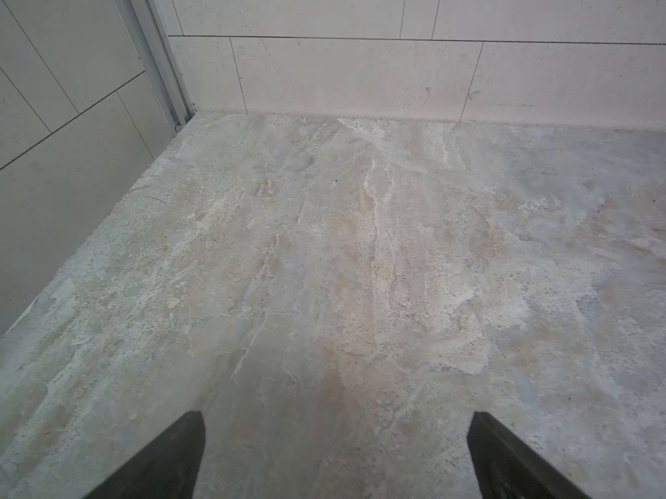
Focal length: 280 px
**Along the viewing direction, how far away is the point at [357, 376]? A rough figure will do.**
About 16 cm

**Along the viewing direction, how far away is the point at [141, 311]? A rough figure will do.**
About 20 cm

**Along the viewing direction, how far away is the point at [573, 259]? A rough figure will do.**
About 22 cm

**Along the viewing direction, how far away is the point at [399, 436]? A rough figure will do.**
About 14 cm

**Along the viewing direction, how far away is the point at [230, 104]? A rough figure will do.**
About 42 cm

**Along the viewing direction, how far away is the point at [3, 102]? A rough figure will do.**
About 23 cm

